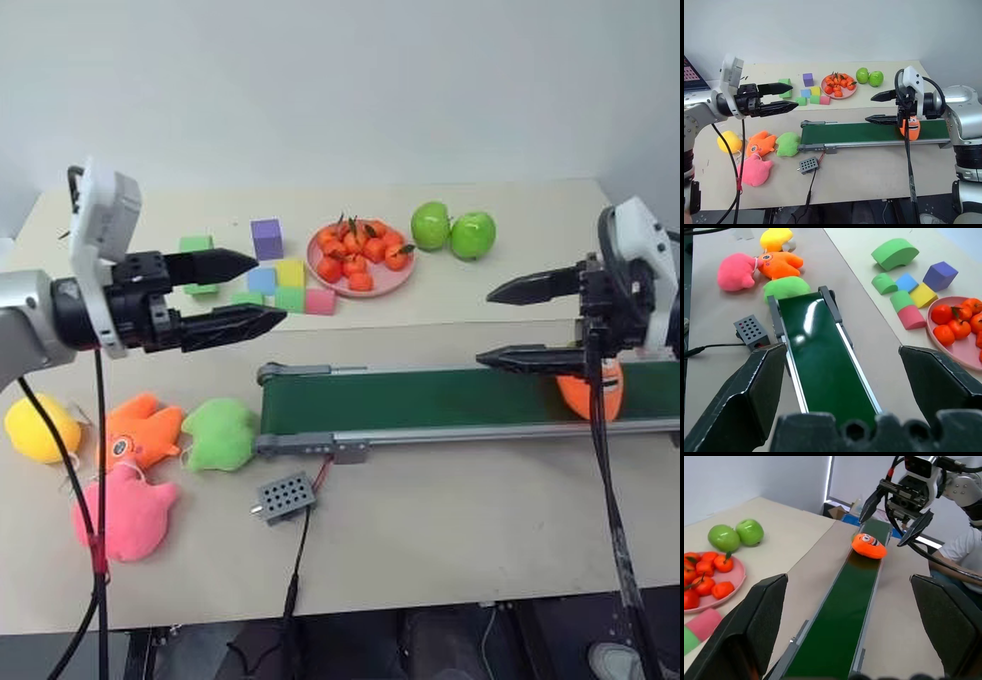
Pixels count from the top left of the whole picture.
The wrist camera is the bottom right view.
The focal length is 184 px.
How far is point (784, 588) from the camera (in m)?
0.099
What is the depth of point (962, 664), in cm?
6.3
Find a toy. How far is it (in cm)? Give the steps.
Pixel: (870, 546)
Edges: (853, 538), (886, 555)
Apparent span = √((886 − 853)² + (555 − 538)²) = 37 px
Actual span ≈ 8.7 cm
Distance = focal length × actual span ÷ apparent span = 184 × 8.7 ÷ 37 = 43.3 cm
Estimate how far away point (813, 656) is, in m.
0.242
